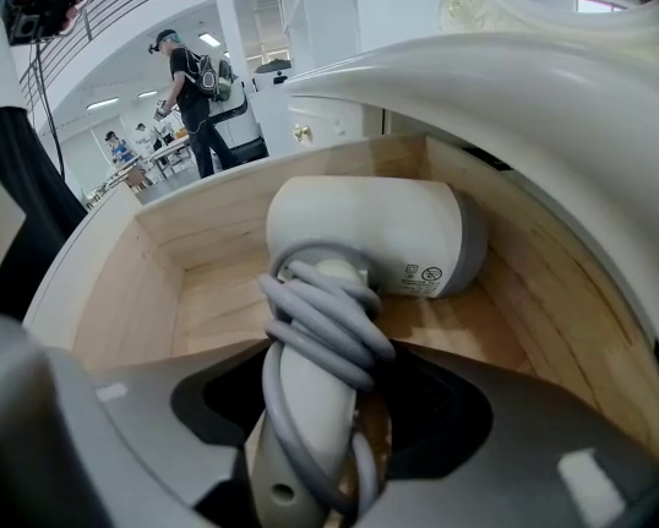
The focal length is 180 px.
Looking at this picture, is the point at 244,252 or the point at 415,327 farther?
the point at 244,252

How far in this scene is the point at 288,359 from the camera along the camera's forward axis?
0.217ft

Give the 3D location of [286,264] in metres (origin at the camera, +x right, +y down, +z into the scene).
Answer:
(-0.024, 0.000, 0.100)

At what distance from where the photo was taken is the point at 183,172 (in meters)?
2.51

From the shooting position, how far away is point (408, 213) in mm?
93

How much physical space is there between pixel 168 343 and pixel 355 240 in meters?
0.18

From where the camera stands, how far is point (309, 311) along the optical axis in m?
0.07

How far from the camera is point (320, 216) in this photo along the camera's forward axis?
98mm

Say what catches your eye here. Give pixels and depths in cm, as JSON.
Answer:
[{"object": "white hair dryer", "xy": [360, 241], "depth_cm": 9.6}]

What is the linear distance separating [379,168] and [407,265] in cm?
10.5

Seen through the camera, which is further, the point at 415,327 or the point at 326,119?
the point at 326,119

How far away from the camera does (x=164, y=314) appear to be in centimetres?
13.7

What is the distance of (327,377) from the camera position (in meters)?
0.06

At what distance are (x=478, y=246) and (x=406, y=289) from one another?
0.05 meters

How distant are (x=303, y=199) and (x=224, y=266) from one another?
128mm

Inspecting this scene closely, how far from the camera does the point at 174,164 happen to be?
260.2cm

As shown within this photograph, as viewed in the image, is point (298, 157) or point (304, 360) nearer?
point (304, 360)

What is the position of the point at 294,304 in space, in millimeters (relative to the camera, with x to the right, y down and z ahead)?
(-14, 16, 73)
